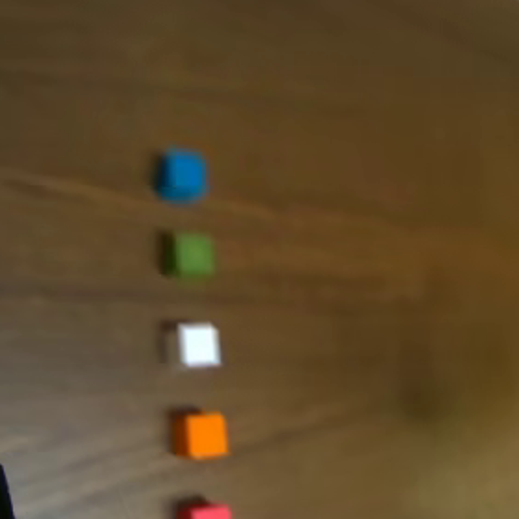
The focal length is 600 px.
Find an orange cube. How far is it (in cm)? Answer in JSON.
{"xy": [202, 432], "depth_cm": 39.7}
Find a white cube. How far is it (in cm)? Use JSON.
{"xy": [197, 338], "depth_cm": 40.8}
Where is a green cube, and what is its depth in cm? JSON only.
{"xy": [189, 253], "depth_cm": 41.7}
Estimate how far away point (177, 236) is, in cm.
41.8
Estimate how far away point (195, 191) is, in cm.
43.8
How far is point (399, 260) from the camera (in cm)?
58.4
